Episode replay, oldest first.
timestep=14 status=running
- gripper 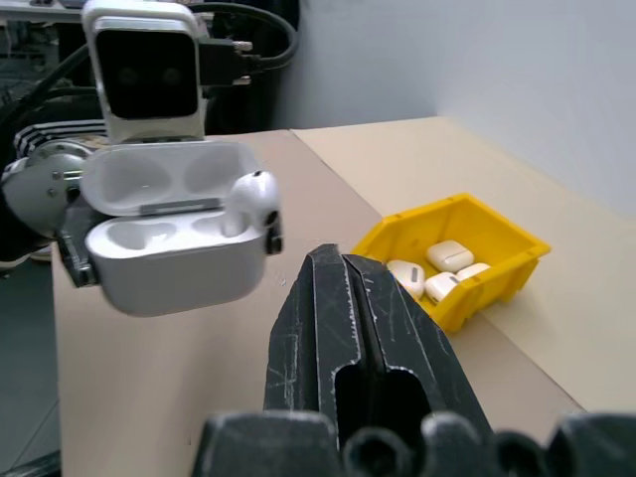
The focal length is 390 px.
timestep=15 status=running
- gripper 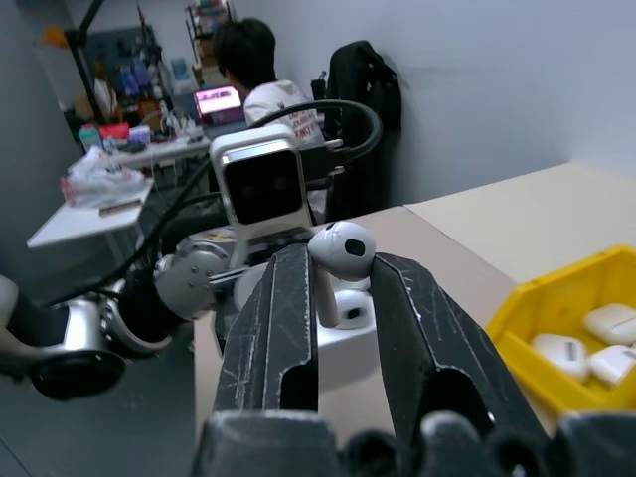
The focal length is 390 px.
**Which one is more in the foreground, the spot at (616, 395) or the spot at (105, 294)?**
spot at (616, 395)

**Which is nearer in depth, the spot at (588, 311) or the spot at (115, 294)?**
spot at (115, 294)

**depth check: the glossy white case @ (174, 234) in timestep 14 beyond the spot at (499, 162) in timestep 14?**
No.

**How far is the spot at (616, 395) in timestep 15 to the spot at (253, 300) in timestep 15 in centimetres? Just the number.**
30.3

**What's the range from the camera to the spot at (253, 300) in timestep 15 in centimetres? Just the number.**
7.2

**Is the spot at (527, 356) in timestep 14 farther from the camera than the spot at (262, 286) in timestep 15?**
Yes.

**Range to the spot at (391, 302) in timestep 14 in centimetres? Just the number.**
7.0

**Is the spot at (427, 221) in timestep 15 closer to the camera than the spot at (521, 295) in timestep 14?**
No.

